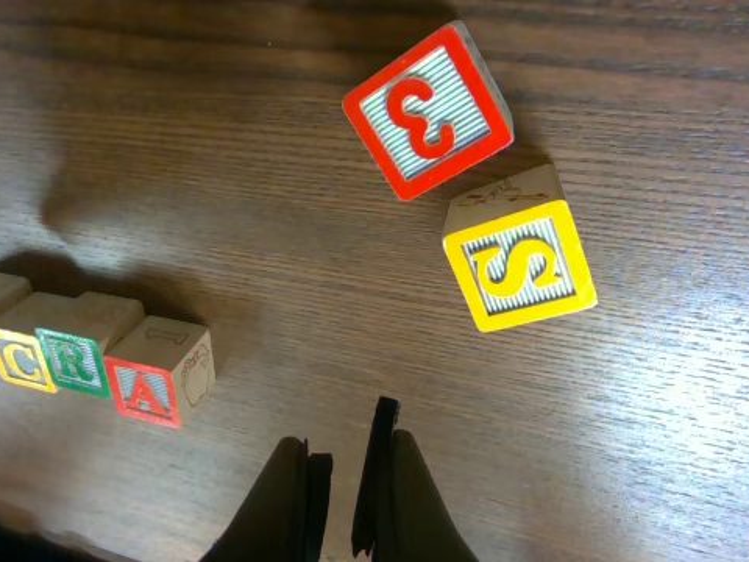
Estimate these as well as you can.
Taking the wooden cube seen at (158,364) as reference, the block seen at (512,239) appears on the right side in the photo.
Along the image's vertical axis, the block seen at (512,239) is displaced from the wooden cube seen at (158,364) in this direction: up.
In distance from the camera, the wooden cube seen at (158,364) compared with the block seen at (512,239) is farther.
